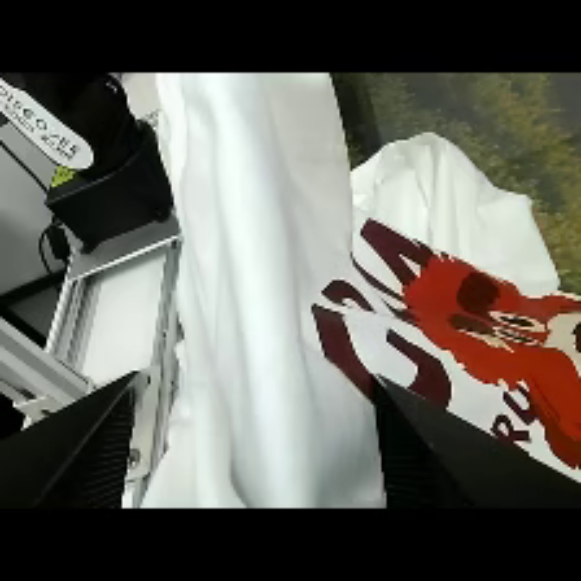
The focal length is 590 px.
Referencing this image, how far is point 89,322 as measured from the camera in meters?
0.657

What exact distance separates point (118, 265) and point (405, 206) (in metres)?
0.355

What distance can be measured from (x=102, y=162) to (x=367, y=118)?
0.922 feet

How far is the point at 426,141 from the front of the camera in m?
0.521

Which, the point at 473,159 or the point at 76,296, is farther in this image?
the point at 76,296

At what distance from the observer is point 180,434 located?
0.479 m

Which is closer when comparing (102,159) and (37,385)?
(37,385)

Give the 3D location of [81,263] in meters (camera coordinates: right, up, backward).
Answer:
(-0.205, 0.070, -0.716)

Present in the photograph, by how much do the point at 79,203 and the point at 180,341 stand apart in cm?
22.9

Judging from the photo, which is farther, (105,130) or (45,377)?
(105,130)

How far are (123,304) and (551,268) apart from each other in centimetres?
41.9

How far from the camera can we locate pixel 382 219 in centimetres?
48.8

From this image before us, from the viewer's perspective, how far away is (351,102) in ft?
2.112

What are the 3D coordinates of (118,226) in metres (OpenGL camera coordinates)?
(-0.158, 0.112, -0.700)

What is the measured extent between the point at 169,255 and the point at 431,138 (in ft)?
0.964

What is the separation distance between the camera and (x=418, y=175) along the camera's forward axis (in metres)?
0.495

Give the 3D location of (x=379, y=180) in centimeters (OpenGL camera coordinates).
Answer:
(11.2, 12.4, -52.3)

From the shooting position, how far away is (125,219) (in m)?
0.690

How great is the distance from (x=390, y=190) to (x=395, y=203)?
0.054 feet

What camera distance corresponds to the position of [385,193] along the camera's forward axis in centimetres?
50.1

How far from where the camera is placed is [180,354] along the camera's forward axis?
52.9 centimetres
